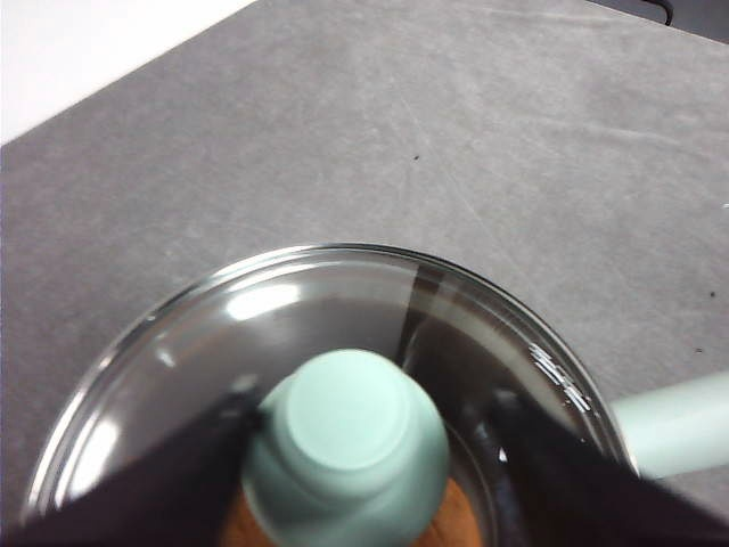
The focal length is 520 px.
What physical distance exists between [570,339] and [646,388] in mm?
51

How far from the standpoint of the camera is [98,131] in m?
0.435

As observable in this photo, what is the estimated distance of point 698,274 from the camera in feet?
1.227

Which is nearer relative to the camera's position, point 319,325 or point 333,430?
point 333,430

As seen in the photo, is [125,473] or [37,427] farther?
[37,427]

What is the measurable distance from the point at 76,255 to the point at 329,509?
1.073 ft

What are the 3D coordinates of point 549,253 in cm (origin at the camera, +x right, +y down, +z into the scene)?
(12.9, -1.5, 38.0)

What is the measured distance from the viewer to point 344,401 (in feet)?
0.347

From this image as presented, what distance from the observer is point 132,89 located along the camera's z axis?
0.473 m

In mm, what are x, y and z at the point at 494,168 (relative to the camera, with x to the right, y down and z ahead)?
(102, -89, 434)

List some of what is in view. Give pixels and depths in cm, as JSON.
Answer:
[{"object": "knob", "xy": [347, 439], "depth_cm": 10.1}]

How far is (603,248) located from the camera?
0.385m

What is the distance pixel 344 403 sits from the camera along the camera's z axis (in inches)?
4.15

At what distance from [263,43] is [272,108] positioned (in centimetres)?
10.9

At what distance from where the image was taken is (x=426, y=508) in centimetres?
11.1

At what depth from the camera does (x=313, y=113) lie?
18.40 inches

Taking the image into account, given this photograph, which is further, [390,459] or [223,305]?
[223,305]

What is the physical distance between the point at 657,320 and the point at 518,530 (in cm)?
29.3
